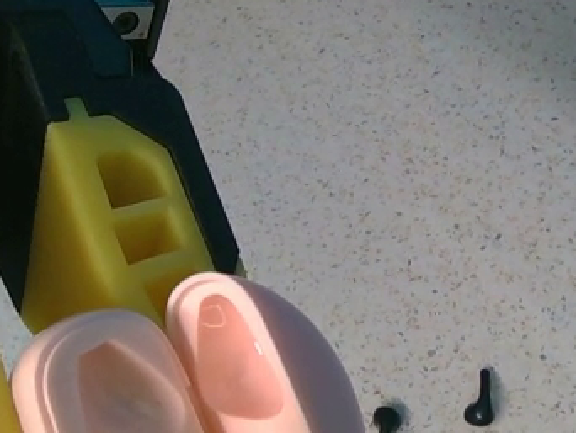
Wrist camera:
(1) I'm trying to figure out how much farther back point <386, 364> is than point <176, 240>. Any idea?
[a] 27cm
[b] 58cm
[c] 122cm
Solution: a
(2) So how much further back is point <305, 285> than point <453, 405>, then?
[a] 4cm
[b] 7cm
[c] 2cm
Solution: b
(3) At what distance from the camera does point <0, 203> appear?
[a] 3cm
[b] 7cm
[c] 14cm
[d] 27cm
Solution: c
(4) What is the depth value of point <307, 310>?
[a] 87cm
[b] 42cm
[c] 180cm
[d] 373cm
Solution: b
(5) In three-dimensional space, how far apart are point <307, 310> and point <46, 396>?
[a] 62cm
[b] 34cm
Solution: b
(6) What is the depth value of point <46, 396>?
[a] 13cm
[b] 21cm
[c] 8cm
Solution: c
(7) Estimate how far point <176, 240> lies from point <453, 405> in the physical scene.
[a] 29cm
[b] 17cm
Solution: a
